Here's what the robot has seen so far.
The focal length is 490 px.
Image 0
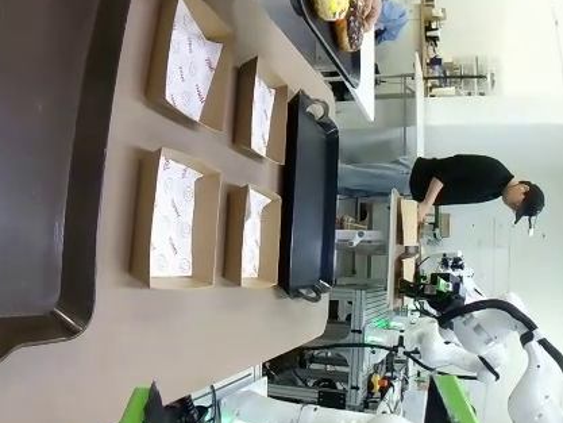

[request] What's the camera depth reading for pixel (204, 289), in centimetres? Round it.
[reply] around 63 centimeters
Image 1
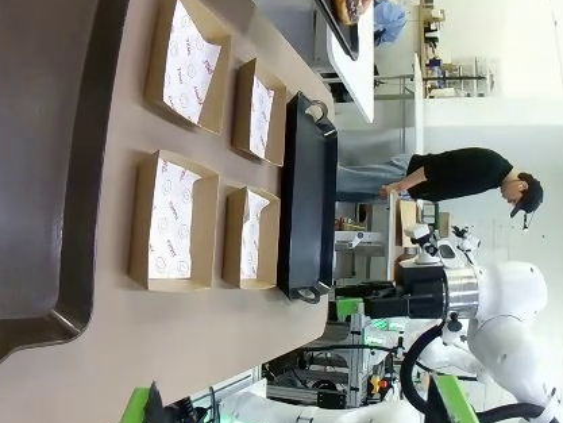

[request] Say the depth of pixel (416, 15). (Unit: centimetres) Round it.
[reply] around 440 centimeters
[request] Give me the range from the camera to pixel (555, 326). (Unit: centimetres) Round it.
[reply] around 403 centimeters
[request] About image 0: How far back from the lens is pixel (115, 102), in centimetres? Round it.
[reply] around 46 centimeters
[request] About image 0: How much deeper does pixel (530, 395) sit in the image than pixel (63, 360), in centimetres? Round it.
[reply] around 44 centimeters
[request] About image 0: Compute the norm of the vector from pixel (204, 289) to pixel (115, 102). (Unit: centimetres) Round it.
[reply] around 28 centimeters
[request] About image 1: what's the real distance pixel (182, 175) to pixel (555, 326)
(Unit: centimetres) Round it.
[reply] around 453 centimeters
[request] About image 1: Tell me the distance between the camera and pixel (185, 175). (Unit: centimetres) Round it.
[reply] around 59 centimeters
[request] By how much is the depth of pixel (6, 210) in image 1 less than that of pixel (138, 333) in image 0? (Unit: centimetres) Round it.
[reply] 16 centimeters
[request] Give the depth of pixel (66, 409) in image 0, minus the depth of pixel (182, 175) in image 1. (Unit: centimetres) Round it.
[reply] -19 centimeters
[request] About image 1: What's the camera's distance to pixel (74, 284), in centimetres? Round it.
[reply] around 39 centimeters
